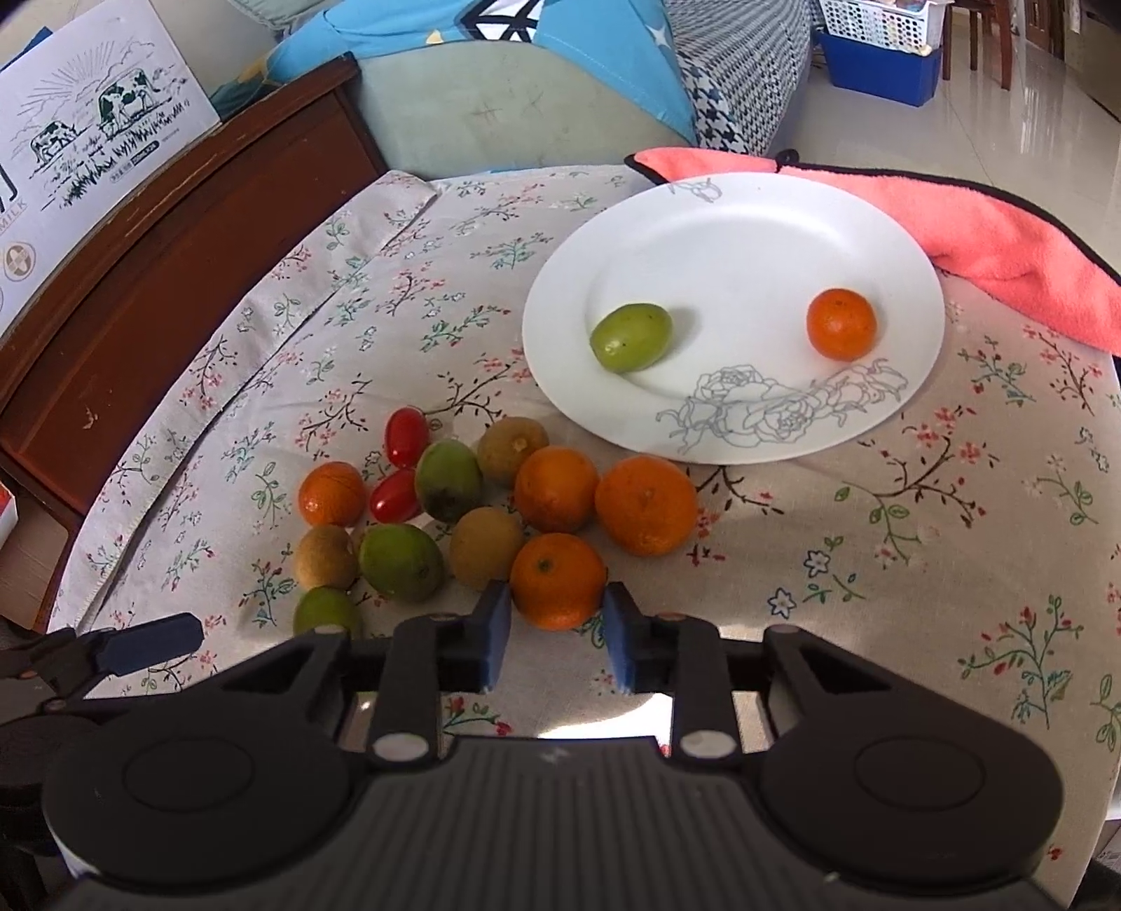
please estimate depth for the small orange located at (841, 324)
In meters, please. Somewhere near 0.172 meters.
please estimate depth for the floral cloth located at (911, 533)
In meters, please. Somewhere near 0.148 meters.
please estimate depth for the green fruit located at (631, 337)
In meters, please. Somewhere near 0.205 meters.
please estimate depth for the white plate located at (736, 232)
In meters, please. Somewhere near 0.250 meters.
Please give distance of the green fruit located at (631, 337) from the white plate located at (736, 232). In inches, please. ~4.4 inches
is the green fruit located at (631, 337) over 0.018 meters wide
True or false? True
